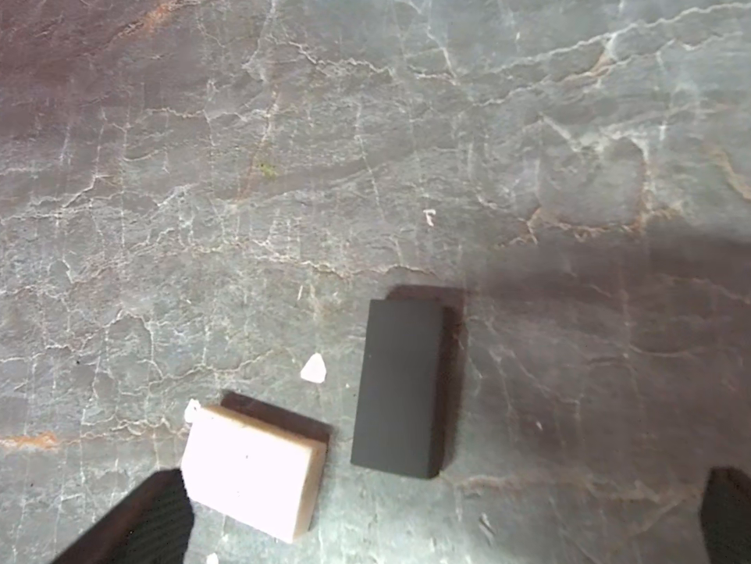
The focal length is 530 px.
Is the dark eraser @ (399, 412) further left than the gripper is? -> yes
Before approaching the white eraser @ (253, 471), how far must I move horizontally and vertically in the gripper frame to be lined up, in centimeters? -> 6 cm to the left, 5 cm down
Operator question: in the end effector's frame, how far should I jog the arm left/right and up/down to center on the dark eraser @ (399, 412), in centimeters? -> 1 cm to the left, 3 cm down
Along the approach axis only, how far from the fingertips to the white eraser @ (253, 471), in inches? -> about 2 in
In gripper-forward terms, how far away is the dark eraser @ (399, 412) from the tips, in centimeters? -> about 5 cm
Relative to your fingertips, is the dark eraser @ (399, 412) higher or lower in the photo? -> higher
